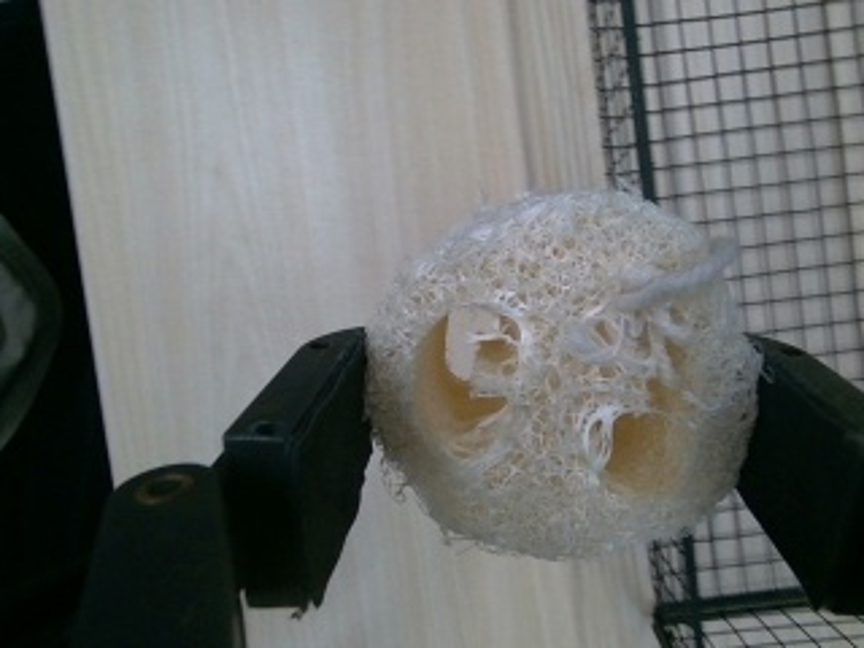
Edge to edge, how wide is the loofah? 53 millimetres.
